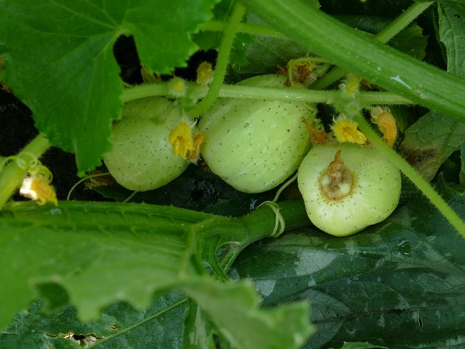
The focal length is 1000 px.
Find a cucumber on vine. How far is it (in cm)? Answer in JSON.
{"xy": [256, 137], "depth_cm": 52.8}
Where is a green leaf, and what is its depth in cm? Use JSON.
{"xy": [89, 32], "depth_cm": 43.4}
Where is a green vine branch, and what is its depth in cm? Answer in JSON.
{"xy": [387, 59], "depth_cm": 44.3}
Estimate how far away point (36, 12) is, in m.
0.436
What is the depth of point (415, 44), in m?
0.553
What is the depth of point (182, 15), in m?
0.409
